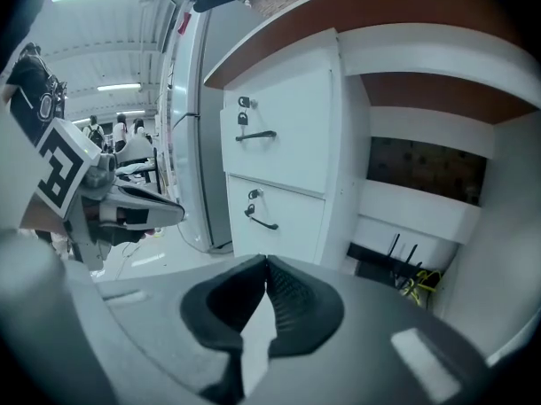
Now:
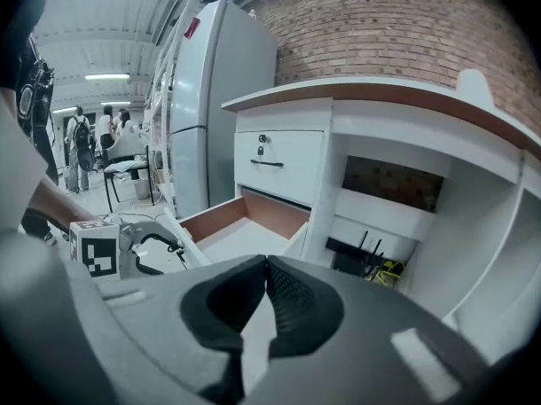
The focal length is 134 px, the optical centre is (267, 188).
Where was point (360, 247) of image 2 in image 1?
[389, 255]
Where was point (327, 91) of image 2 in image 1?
[326, 17]
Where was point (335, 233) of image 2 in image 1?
[359, 238]
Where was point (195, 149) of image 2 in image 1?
[186, 140]
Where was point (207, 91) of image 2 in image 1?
[198, 77]
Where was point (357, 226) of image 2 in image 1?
[387, 228]
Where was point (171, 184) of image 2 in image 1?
[175, 187]
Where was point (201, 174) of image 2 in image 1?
[194, 168]
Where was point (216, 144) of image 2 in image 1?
[211, 133]
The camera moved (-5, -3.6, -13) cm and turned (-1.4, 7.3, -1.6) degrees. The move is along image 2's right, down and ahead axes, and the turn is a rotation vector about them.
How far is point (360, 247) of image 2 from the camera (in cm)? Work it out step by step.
Match in image 1: (389, 255)
Lens distortion: too large to triangulate
Estimated depth ≈ 66.6 cm
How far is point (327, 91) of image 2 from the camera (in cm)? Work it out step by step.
Match in image 1: (326, 17)
Lens distortion: too large to triangulate
Estimated depth ≈ 22.5 cm
